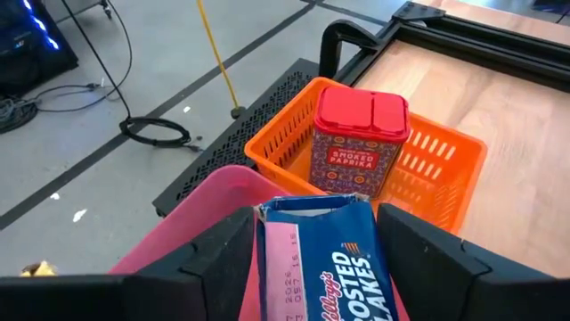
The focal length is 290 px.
In the photo, does the red paprika tin at (360, 142) appear to the left of the hand?
No.
In this wrist-cam shot, is the orange tray at (436, 146) right of the fingers?
Yes.
How far from the camera would you say the red paprika tin at (360, 142) is? Report lengths in inches. Leave out the unit.
7.8
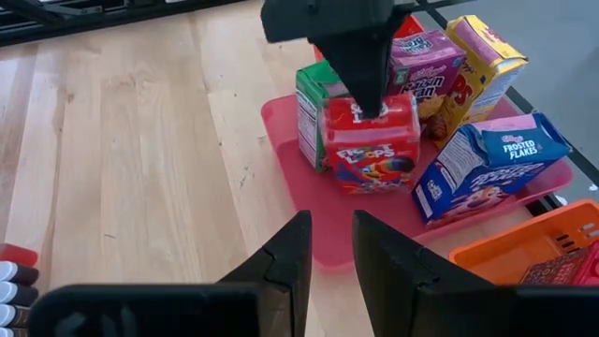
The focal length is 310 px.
In the photo, does the blue box at (486, 168) appear to the left of the hand?
No.
In this wrist-cam shot, is the orange tray at (523, 252) right of the fingers?
Yes.
How far from the camera would you say the pink tray at (329, 221) is? Report lengths in inches. Leave out the unit.
12.6
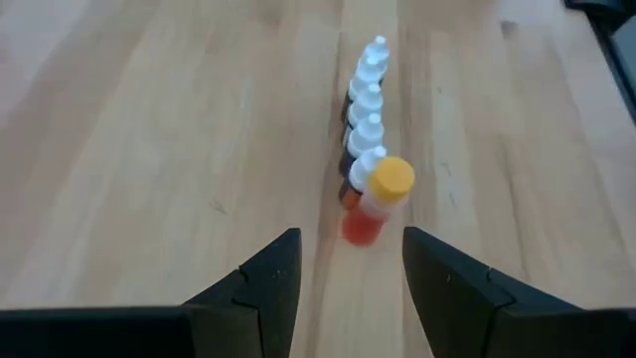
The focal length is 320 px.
In the photo, does the orange-capped bottle at (373, 203) appear to the left of the hand?
No.
How far from the camera would you say the orange-capped bottle at (373, 203) is? Report lengths in inches. Leave out the unit.
5.2
